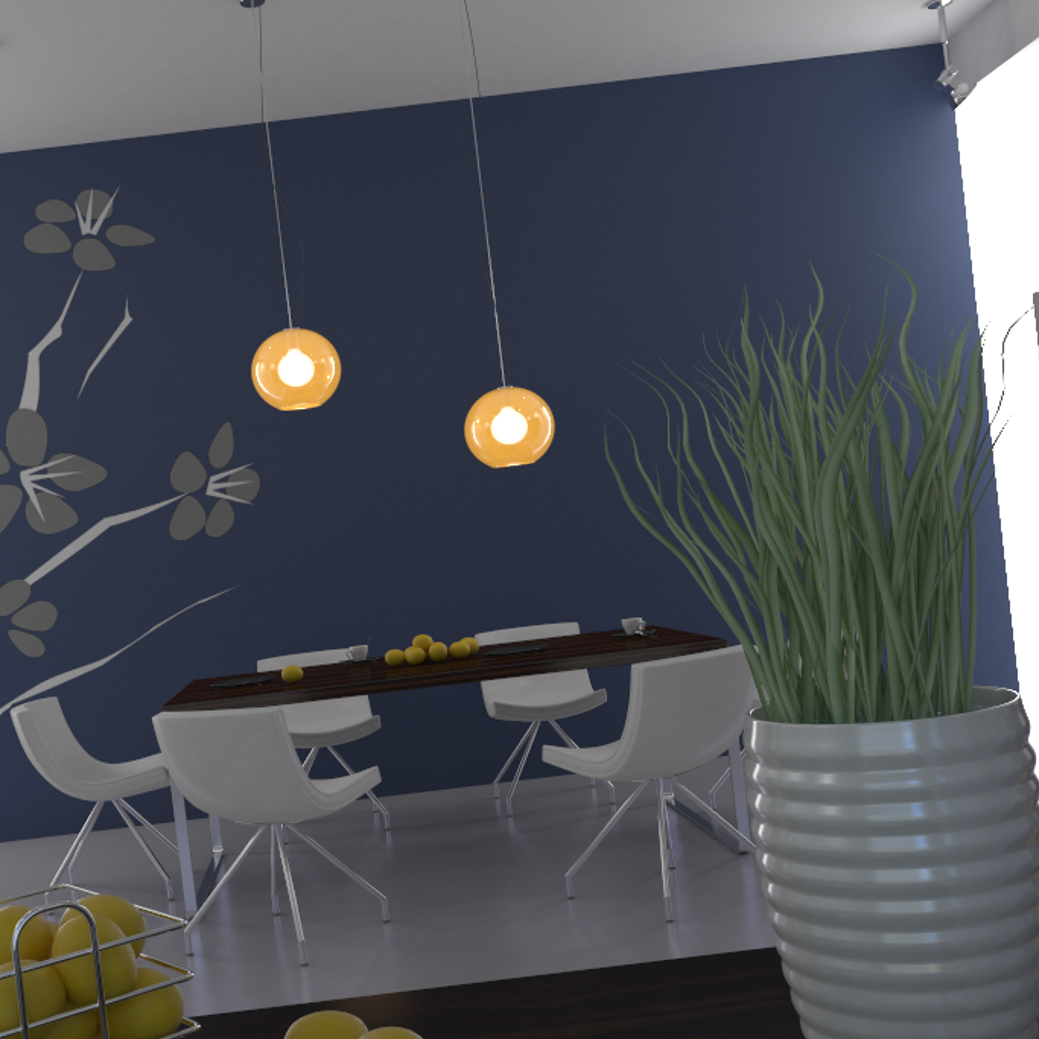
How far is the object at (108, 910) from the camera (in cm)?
91.5
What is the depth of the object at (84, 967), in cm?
86.3
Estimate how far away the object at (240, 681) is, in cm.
535.9
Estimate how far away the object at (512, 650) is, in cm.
533.2
